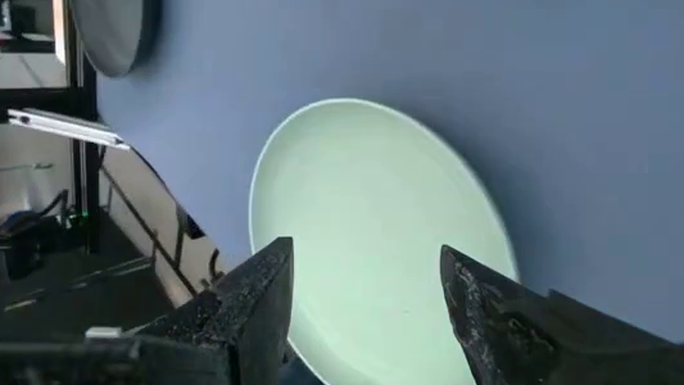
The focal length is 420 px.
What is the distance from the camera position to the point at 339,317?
0.992 feet

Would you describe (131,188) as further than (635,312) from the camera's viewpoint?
Yes

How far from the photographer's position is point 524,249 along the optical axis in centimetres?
21.1

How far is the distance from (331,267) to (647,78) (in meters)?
0.207

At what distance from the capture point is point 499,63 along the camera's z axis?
201mm

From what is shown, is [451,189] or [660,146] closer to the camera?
[660,146]

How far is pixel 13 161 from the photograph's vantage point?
14.015ft

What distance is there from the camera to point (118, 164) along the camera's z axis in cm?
291.7

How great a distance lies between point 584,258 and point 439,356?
10.6 centimetres

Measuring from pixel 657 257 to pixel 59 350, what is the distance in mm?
208

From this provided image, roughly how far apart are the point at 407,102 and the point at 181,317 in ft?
0.650

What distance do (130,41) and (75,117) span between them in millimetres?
191

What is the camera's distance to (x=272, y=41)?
11.63 inches

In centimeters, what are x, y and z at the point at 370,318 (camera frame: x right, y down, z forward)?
(1.9, 8.6, 28.7)

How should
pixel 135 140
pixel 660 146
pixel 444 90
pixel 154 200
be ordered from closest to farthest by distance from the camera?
1. pixel 660 146
2. pixel 444 90
3. pixel 135 140
4. pixel 154 200

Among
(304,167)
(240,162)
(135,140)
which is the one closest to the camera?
(304,167)

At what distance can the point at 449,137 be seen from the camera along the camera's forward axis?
0.227 m

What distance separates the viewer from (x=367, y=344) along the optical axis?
0.293 metres

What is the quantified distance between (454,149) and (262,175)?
0.130 m

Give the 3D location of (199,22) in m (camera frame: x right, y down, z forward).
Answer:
(-0.126, -0.150, 0.355)

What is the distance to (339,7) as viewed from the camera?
0.252 meters

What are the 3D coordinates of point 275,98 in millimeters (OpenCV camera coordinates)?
(-50, -70, 306)

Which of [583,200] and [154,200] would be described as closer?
[583,200]
